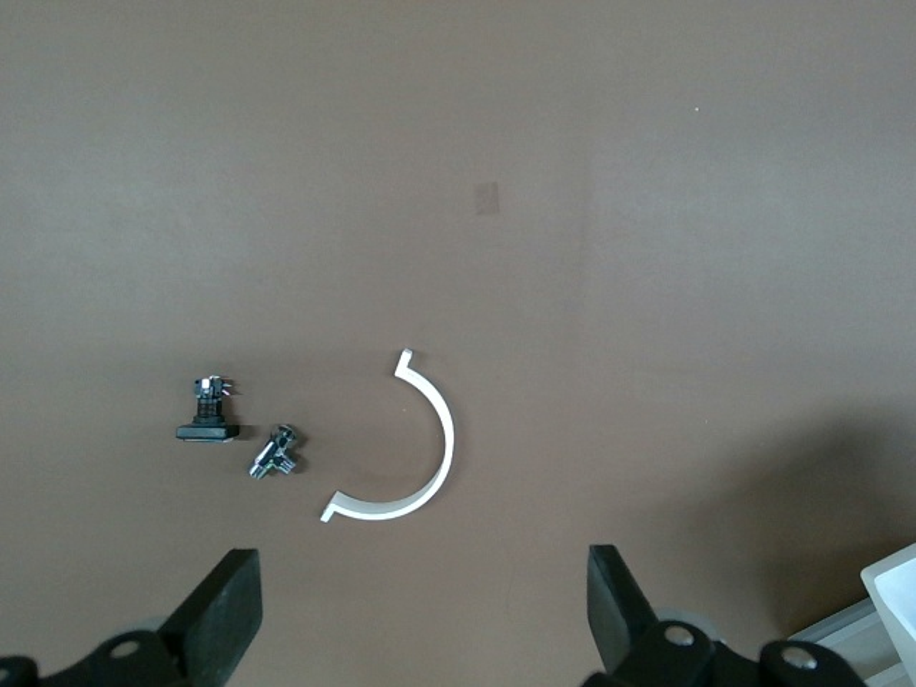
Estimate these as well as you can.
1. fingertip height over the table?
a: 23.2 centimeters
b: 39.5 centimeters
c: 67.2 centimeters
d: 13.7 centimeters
b: 39.5 centimeters
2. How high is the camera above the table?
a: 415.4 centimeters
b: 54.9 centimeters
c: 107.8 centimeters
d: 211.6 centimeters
b: 54.9 centimeters
